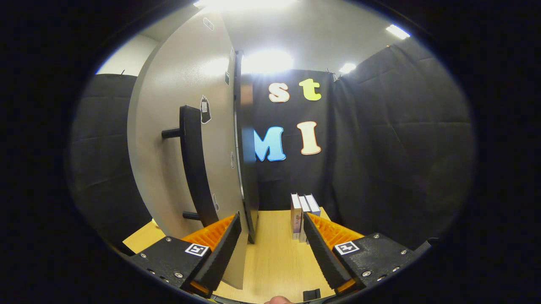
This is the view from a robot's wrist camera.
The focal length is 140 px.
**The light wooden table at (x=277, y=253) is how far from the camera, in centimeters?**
around 44.7 centimeters

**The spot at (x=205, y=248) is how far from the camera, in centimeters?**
around 6.5 centimeters

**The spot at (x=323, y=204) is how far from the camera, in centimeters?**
around 106.7 centimeters

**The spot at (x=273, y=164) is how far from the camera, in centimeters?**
around 106.4 centimeters

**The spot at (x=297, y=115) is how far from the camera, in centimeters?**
around 105.0 centimeters

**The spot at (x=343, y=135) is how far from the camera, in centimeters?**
around 100.6 centimeters

